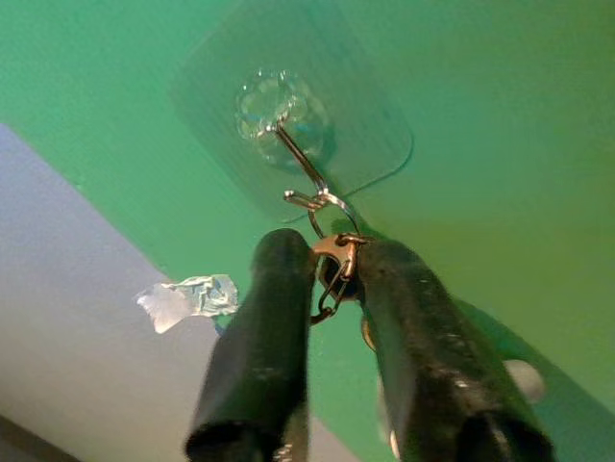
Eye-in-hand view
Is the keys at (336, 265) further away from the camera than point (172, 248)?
no
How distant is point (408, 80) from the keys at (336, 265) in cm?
That's roughly 5.5 cm.
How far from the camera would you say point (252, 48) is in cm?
Roughly 9.8 cm.
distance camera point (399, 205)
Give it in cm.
11.2 cm, roughly.
